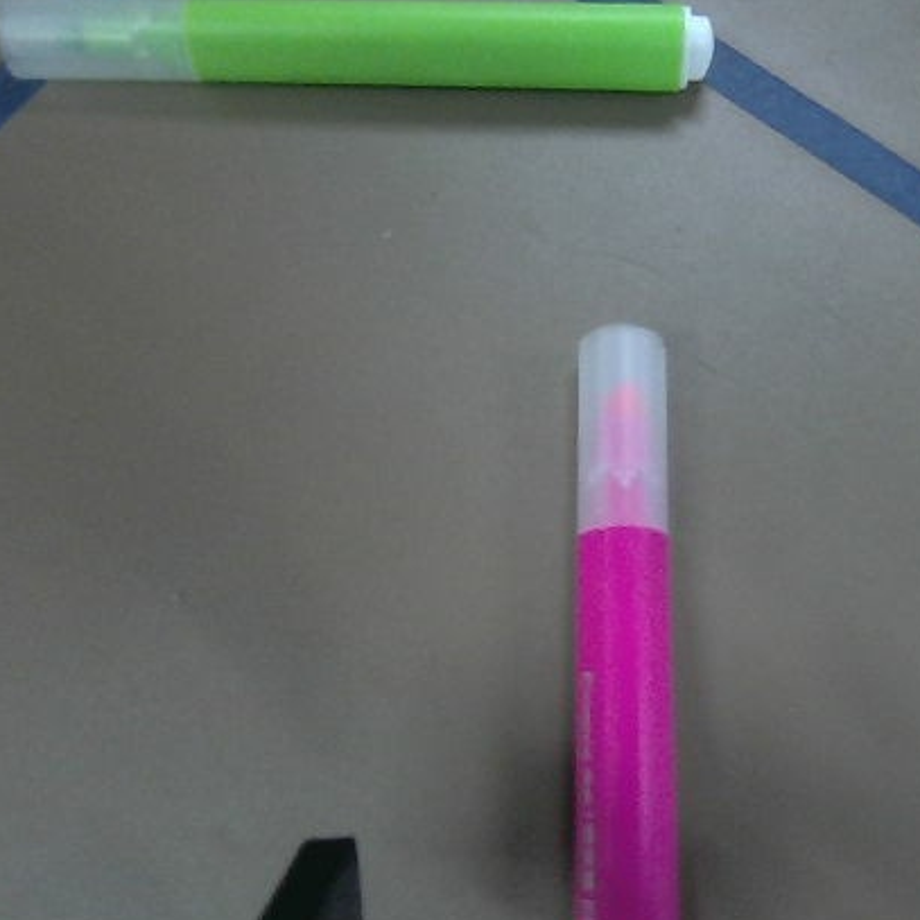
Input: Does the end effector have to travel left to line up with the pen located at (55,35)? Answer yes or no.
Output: Yes
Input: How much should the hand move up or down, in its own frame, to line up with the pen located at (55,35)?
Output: Up by 13.6 cm
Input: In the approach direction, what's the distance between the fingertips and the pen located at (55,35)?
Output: Approximately 4.8 cm
